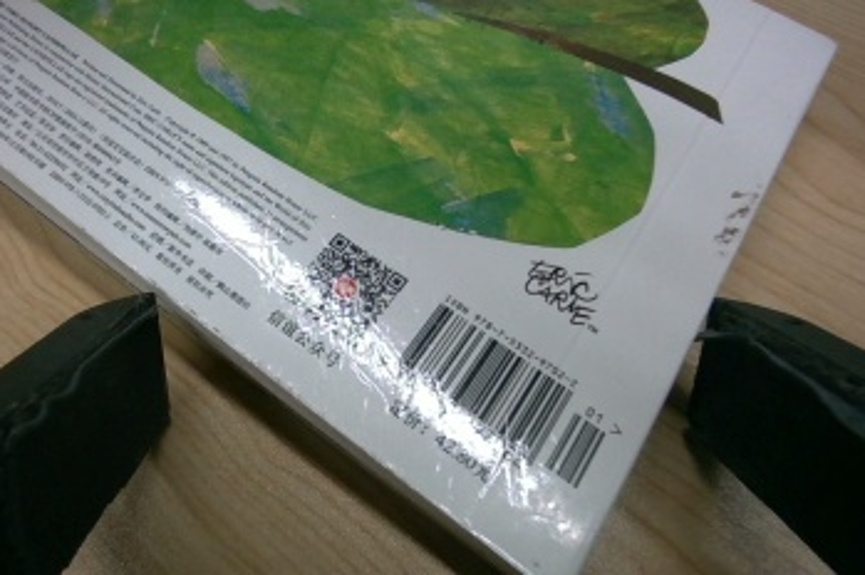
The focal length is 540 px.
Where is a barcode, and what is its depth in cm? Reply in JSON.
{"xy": [511, 395], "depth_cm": 8.3}
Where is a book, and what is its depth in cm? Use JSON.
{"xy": [425, 179], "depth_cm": 10.0}
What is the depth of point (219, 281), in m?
0.091
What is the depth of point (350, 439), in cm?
8.1
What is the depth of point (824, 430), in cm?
6.1
